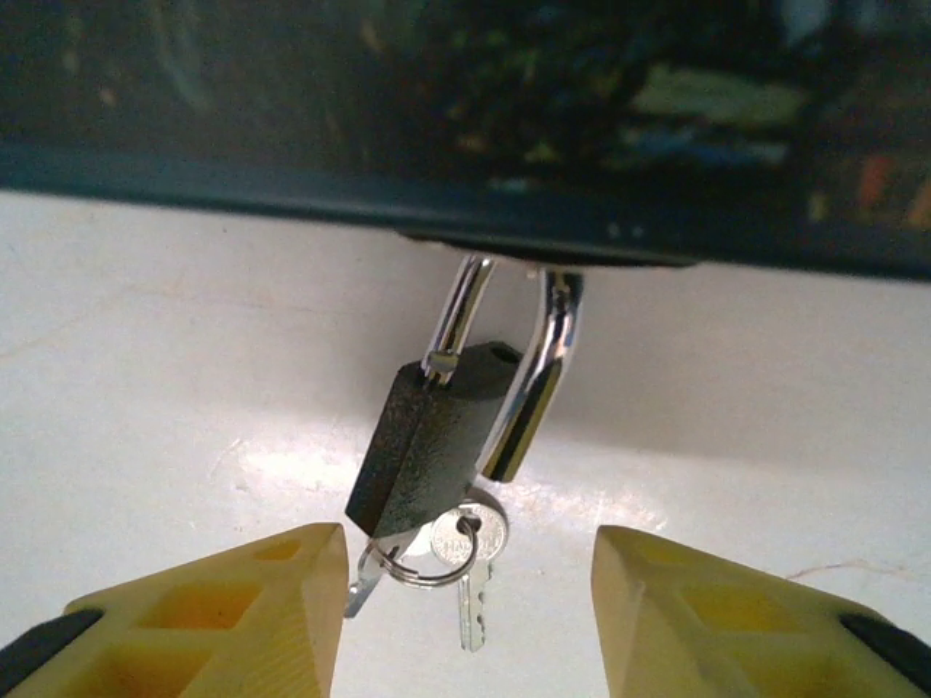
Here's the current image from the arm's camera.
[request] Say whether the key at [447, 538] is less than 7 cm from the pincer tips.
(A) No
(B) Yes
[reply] (B)
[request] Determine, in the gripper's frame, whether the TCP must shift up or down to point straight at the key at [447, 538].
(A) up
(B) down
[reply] (B)
